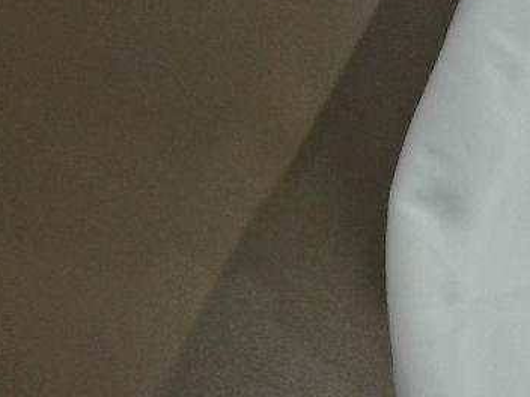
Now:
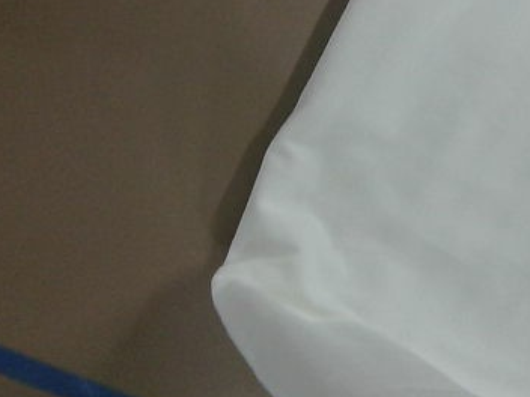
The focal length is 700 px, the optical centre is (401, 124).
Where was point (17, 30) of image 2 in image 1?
out of view
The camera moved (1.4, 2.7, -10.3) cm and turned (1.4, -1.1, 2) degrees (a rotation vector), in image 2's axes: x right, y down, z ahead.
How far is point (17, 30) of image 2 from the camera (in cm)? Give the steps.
Same point in image 1: out of view, so can't triangulate
Depth by eye ≈ 24.9 cm
